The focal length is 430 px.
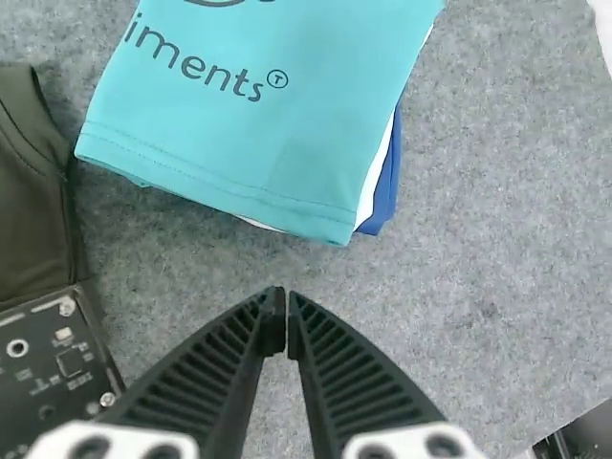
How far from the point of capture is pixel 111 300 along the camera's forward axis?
0.24m

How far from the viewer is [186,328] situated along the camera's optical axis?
0.26 m

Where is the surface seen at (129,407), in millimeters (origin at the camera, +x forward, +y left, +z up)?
(83, 35, -34)

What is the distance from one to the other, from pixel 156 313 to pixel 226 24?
0.17 metres

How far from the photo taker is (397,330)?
0.29m

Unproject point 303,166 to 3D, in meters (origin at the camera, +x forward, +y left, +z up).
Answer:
(0.221, 0.006, 0.032)

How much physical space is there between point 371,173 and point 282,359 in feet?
0.42

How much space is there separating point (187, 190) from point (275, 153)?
48 millimetres

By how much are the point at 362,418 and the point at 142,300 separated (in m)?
0.20

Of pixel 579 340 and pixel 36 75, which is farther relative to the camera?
pixel 579 340

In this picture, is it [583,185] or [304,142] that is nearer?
[304,142]

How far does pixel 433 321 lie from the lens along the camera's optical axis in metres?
0.30

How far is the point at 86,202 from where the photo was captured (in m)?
0.25

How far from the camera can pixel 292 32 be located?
236 mm

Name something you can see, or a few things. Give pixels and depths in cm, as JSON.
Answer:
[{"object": "teal shirt", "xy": [269, 106], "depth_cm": 22.7}]

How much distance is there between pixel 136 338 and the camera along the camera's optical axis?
0.808 feet

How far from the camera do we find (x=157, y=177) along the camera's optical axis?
21.2cm

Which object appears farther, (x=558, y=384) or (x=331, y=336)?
(x=558, y=384)
